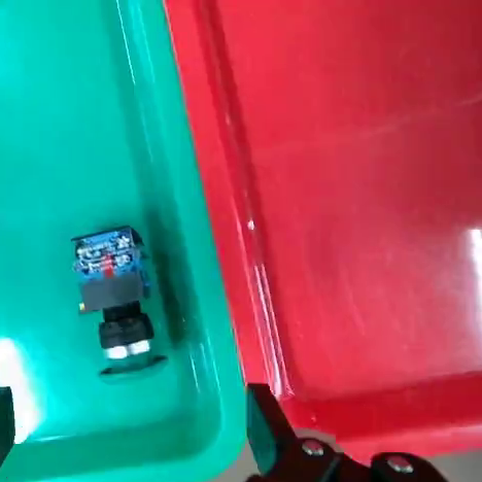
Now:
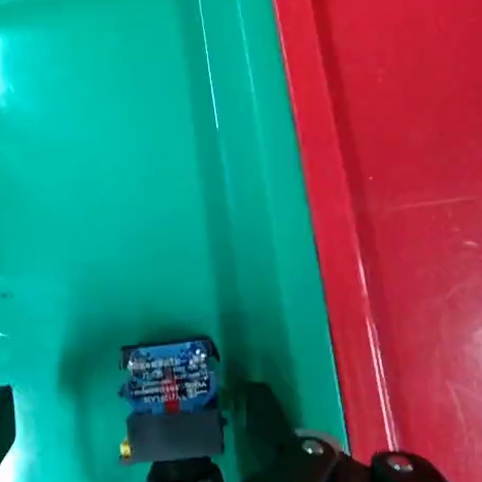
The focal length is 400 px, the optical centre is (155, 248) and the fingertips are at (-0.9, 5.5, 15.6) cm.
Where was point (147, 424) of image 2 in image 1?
[93, 286]
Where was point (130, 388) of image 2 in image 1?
[80, 265]
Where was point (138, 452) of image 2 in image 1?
[89, 305]
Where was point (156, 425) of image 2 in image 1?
[98, 286]
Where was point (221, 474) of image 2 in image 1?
[148, 314]
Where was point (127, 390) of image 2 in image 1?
[78, 266]
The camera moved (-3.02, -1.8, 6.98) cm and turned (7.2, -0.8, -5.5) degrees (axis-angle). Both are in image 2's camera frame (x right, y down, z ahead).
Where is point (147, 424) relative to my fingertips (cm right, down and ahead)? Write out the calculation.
In image 1: (93, 286)
Lens distortion: small
Corrected for the turn = (93, 286) rotated by (-7.2, 0.8, 5.5) degrees = (92, 331)
Shift in y = 331 - 424 = -93 px
Pixels from centre = 331 - 248 = 83 px
Depth = (focal length × move down - pixels from centre × move ahead) / shift = (400 × (-1.8) - 83 × 6.98) / (-93) = (-720 - 579.34) / (-93) = -1299.34 / (-93) = 14.0 cm
Right of the camera = (x - centre x) × depth / focal length = (147 - 155) × 14.0 / 400 = -0.3 cm
Down from the camera = (y - centre y) × depth / focal length = (424 - 248) × 14.0 / 400 = 6.2 cm
From the fingertips = (right, down, depth) - fingertips = (-0.3, 6.2, 14.0) - (-0.9, 5.5, 15.6) = (0.6, 0.7, -1.6) cm
Is that point where the fingertips would close? yes
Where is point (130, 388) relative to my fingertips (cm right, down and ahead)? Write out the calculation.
In image 1: (80, 265)
Lens distortion: small
Corrected for the turn = (80, 265) rotated by (-7.2, 0.8, 5.5) degrees = (81, 309)
Shift in y = 309 - 388 = -79 px
Pixels from centre = 309 - 248 = 61 px
Depth = (focal length × move down - pixels from centre × move ahead) / shift = (400 × (-1.8) - 61 × 6.98) / (-79) = (-720 - 425.78) / (-79) = -1145.78 / (-79) = 14.5 cm
Right of the camera = (x - centre x) × depth / focal length = (130 - 155) × 14.5 / 400 = -0.9 cm
Down from the camera = (y - centre y) × depth / focal length = (388 - 248) × 14.5 / 400 = 5.1 cm
From the fingertips = (right, down, depth) - fingertips = (-0.9, 5.1, 14.5) - (-0.9, 5.5, 15.6) = (0.0, -0.4, -1.1) cm
Is that point where the fingertips would close? yes
